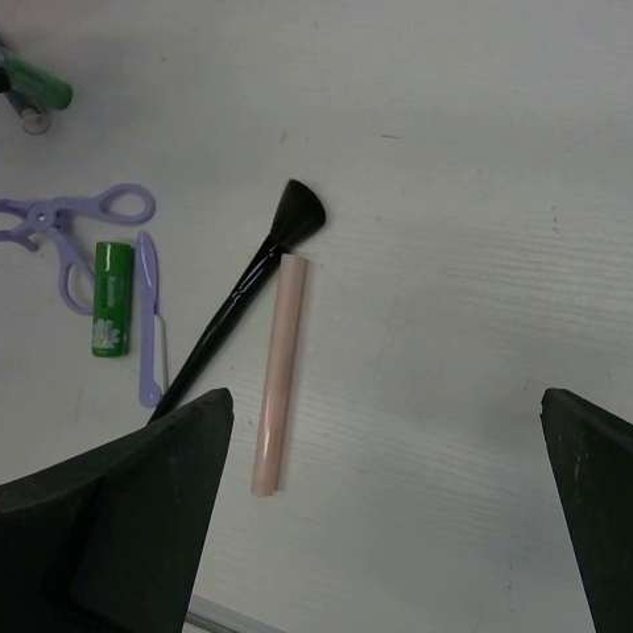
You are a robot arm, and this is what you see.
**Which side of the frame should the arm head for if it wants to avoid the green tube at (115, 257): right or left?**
right

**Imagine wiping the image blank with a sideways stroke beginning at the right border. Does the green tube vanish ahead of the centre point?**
no

